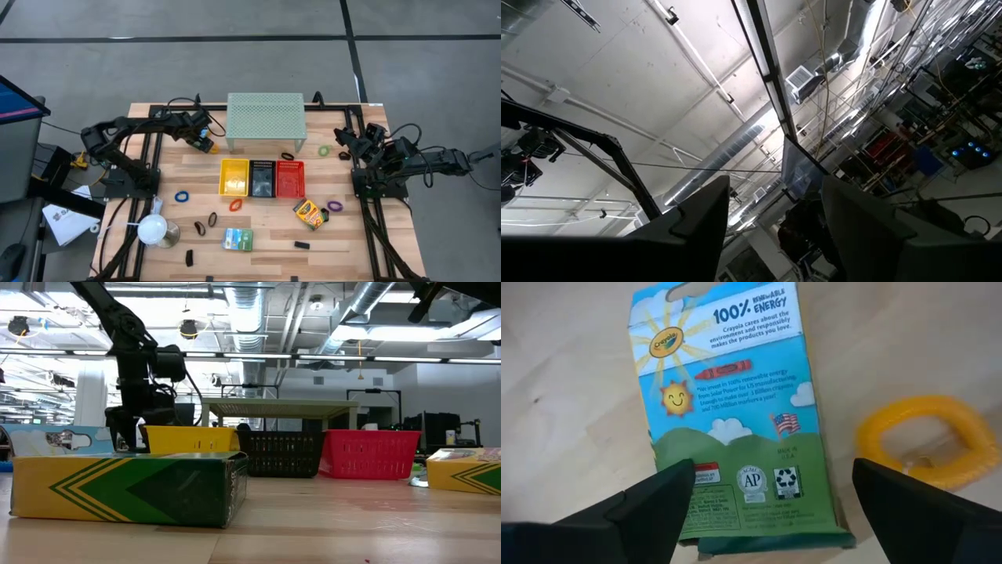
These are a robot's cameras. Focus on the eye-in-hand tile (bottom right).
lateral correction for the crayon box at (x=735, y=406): left
